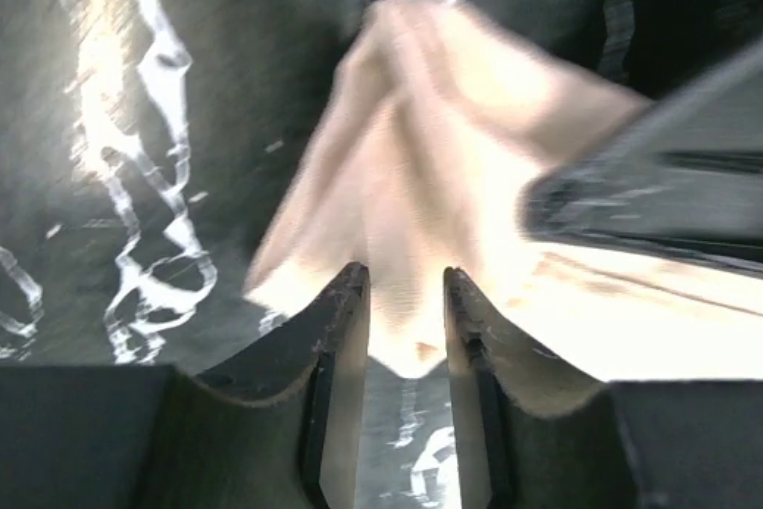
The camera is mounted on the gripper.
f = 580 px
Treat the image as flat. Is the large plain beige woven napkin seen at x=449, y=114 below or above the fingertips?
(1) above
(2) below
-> (1) above
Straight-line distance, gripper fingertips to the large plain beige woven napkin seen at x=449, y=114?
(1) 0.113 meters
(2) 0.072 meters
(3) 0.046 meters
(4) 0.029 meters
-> (3) 0.046 meters
